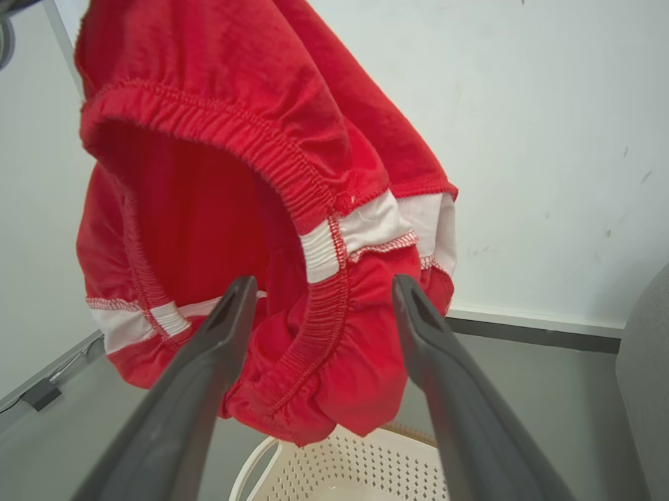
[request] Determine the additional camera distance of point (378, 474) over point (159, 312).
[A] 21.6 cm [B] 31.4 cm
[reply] [B] 31.4 cm
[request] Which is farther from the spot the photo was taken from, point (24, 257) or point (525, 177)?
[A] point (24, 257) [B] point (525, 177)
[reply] [A] point (24, 257)
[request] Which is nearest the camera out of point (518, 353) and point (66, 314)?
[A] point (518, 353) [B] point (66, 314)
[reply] [A] point (518, 353)
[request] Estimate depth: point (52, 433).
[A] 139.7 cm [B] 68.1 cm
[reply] [B] 68.1 cm
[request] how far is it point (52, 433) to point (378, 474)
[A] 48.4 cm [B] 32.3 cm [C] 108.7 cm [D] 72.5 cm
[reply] [D] 72.5 cm
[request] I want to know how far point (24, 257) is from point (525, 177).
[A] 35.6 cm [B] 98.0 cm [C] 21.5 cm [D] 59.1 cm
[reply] [B] 98.0 cm
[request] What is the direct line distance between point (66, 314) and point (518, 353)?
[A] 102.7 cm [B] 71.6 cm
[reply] [A] 102.7 cm
